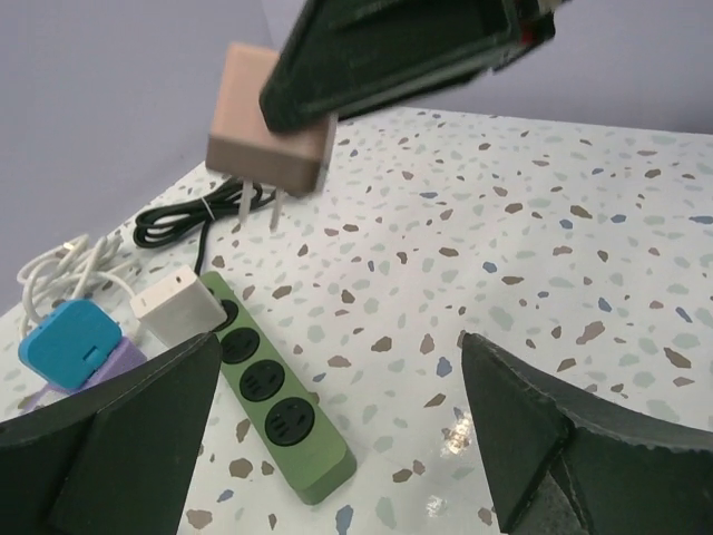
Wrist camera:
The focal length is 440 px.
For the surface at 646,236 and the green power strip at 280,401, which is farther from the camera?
The surface at 646,236.
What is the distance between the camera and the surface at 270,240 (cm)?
50.9 centimetres.
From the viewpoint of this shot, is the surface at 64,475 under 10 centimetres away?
Yes.
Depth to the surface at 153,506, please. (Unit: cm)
10.0 centimetres.
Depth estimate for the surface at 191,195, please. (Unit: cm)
61.0 centimetres.
